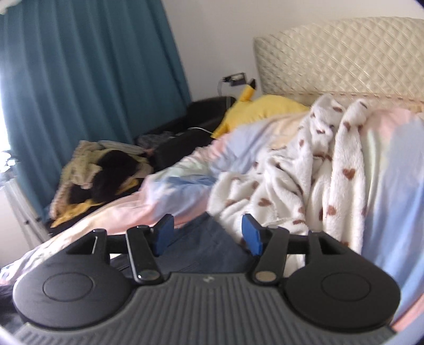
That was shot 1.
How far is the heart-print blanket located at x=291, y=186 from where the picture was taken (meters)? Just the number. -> 0.300
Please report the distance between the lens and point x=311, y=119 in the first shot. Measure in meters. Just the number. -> 0.375
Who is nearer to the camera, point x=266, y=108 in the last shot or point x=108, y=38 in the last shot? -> point x=266, y=108 in the last shot
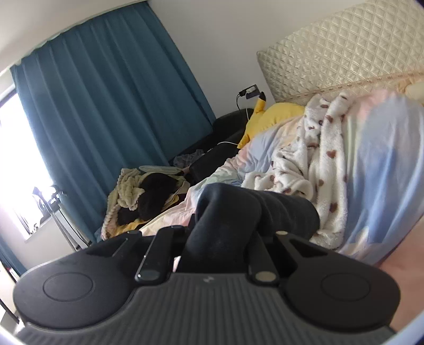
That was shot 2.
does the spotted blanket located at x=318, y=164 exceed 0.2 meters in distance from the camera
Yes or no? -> yes
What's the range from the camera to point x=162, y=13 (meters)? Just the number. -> 1.549
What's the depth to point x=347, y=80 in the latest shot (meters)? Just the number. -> 0.678
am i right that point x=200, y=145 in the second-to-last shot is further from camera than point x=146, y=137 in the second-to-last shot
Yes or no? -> no
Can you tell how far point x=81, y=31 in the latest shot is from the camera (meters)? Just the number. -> 1.288
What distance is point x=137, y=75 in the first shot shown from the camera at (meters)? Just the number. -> 1.474
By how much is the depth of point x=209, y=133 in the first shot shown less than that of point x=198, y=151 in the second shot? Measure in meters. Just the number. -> 0.605
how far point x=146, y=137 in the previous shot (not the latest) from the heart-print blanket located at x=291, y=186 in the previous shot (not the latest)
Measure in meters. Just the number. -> 1.399
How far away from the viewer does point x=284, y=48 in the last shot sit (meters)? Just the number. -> 0.895
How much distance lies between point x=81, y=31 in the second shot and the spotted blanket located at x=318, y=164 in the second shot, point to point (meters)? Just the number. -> 2.235
